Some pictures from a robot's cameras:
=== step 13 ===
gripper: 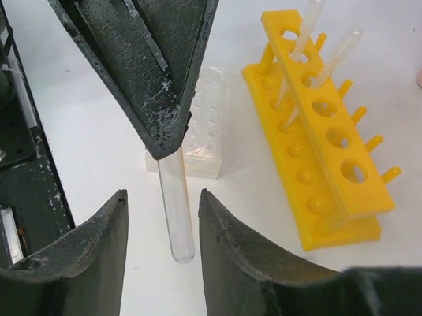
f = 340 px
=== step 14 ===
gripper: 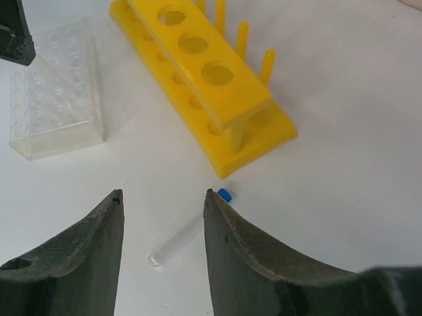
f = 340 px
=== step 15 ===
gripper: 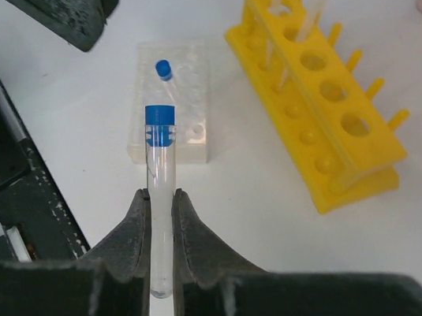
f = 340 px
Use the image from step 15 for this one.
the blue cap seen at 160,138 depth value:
14 cm.
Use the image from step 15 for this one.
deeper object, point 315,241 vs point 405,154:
Point 315,241.
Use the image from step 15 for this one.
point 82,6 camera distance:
11 cm.
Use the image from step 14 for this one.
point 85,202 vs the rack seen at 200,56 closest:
The rack seen at 200,56.
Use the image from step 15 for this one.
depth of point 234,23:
42 cm.
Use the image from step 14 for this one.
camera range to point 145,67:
34 cm.
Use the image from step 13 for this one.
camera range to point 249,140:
40 cm.
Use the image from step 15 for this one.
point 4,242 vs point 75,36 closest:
Point 75,36.
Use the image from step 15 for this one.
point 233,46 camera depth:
40 cm.
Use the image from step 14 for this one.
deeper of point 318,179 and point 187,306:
Point 318,179.
